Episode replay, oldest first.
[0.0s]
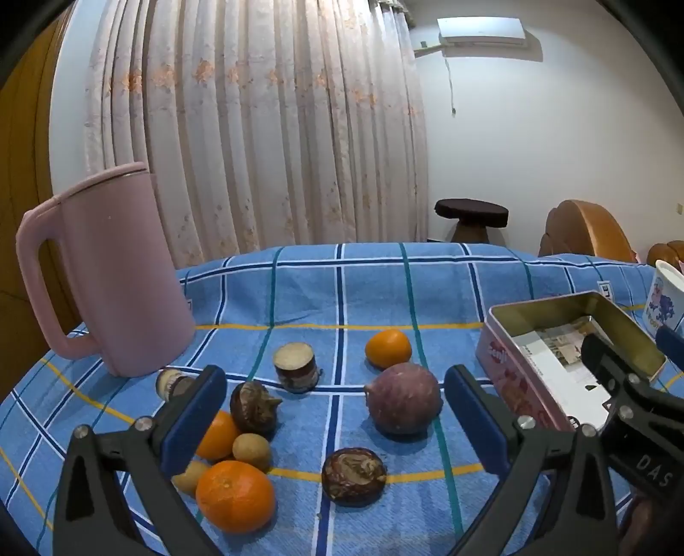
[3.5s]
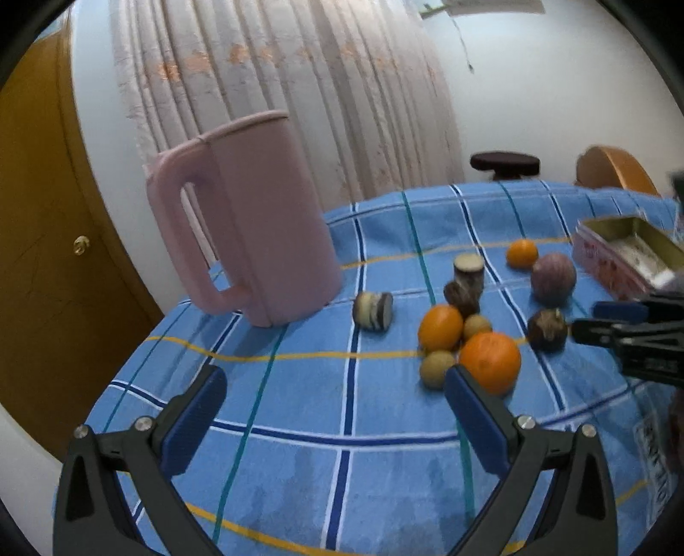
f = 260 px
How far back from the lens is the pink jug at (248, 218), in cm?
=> 22.5 cm.
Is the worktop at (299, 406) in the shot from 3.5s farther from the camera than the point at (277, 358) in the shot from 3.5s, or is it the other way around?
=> The point at (277, 358) in the shot from 3.5s.
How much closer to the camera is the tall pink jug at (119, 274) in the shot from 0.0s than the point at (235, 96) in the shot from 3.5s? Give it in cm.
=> 51.1 cm.
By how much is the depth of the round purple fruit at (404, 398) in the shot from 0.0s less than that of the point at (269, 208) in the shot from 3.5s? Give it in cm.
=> 8.7 cm.
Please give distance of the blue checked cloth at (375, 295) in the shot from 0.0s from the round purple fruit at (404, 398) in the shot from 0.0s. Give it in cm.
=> 15.3 cm.
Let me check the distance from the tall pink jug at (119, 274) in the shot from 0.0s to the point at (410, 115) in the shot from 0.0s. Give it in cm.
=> 229.2 cm.
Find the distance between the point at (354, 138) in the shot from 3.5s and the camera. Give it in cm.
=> 115.7 cm.
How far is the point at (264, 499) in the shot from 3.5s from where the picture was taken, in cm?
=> 12.4 cm.
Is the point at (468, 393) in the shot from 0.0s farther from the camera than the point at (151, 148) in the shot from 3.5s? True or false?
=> False.
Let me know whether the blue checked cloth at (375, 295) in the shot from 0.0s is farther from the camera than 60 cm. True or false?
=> False.
